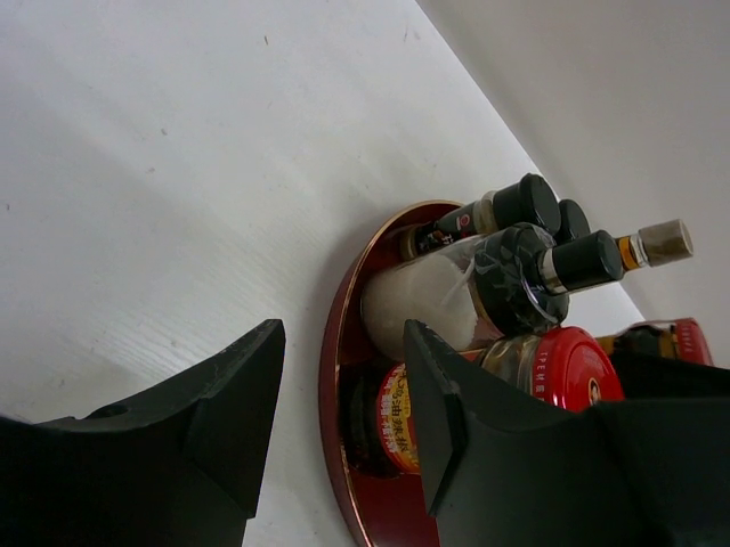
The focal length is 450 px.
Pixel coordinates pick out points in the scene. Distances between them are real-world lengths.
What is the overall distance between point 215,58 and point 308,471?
0.244m

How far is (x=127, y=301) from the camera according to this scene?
198mm

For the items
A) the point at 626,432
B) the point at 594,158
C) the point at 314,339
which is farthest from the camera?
the point at 594,158

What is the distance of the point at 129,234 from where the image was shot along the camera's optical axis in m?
0.206

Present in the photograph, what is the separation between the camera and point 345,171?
0.317 m

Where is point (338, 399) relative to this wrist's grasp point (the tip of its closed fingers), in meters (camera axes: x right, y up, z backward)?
(-0.005, -0.045, -0.079)

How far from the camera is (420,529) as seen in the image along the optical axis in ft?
0.893

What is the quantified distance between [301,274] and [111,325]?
0.356ft

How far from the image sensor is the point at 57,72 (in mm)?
202

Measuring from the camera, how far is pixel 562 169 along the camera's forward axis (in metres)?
0.584

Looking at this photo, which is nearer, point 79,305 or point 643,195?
point 79,305

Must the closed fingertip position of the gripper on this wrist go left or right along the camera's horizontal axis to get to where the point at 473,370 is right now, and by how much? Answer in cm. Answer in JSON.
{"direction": "right", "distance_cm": 3.0}

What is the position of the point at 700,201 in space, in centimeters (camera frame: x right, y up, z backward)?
(42.8, 9.8, -54.6)

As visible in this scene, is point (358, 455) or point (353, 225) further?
point (353, 225)

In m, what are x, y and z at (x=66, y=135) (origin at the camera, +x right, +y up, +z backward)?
(-0.131, 0.065, -0.198)

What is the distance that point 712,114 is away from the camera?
18.41 inches

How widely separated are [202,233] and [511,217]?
6.91 inches

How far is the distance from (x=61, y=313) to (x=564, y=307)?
234 mm

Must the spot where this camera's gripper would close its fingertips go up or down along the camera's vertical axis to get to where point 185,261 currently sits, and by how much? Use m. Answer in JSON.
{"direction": "up", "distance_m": 0.026}

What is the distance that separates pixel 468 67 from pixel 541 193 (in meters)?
0.309

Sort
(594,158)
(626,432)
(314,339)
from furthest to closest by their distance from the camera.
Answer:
(594,158), (314,339), (626,432)

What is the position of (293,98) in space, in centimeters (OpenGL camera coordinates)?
(-4.3, 12.3, -30.1)

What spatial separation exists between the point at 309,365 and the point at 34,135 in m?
0.171

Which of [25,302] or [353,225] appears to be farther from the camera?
[353,225]

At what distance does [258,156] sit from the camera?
0.268 m

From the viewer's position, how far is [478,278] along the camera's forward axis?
0.730 feet

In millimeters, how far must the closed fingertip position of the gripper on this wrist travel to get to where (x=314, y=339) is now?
115
